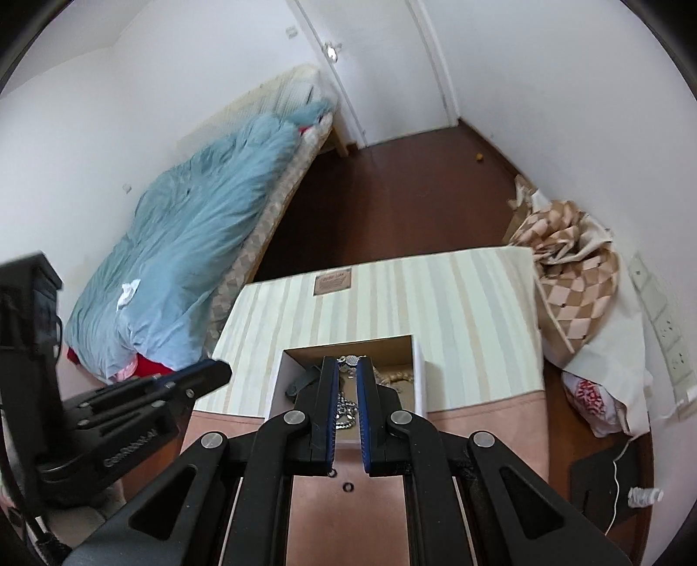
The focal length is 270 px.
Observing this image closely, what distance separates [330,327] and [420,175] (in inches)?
55.92

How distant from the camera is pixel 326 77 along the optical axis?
1598 mm

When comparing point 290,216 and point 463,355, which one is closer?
point 463,355

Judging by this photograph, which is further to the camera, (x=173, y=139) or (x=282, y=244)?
(x=173, y=139)

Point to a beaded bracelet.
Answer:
[394,375]

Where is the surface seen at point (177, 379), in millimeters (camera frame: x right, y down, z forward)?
(-105, 51, 137)

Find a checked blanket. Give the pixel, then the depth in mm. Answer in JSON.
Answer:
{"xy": [571, 270], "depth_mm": 543}

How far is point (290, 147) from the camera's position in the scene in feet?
3.61

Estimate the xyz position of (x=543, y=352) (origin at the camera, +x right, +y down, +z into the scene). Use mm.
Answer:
(547, 155, 589)

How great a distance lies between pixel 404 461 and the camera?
6.0 centimetres

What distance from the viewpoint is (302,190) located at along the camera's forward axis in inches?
77.71

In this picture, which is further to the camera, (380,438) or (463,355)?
(463,355)

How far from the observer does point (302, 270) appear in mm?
1326

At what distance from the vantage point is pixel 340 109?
1866mm

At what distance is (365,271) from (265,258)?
1.17 m

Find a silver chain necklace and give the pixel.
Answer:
(346,412)

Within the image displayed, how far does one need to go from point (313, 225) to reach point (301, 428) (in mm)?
1570

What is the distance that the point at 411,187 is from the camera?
1449 mm

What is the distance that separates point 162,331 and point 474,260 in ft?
2.05

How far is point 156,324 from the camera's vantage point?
47.3 cm
